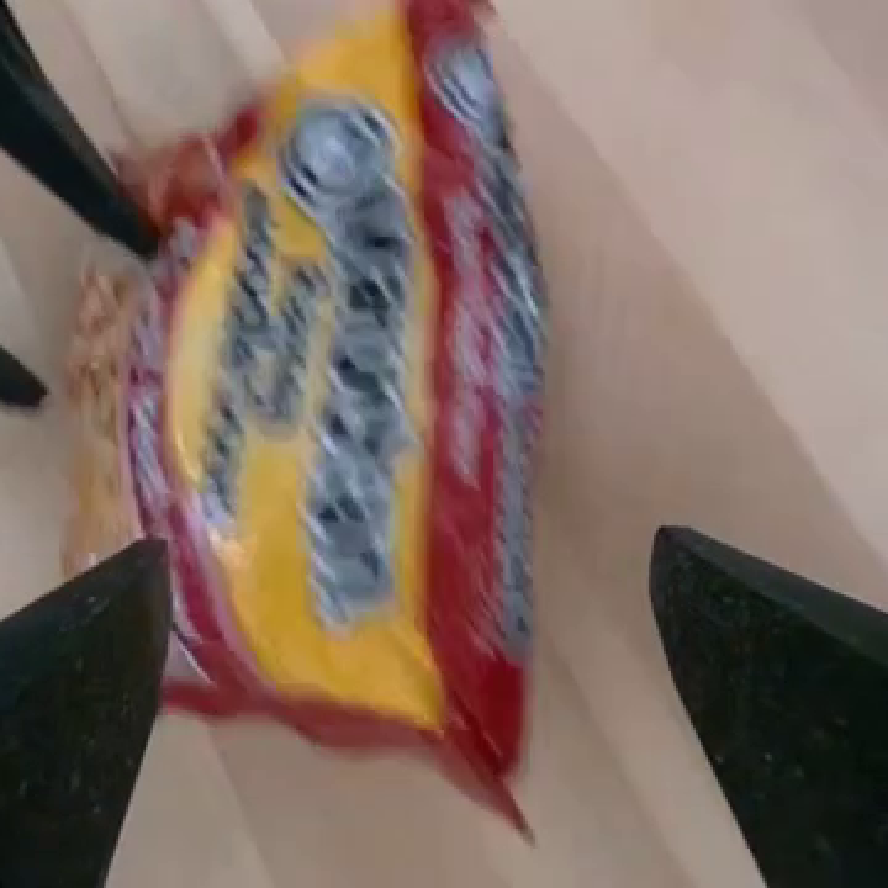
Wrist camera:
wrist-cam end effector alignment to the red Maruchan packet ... 1.6 centimetres to the left / 1.9 centimetres up
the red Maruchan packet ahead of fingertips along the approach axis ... 3.7 centimetres
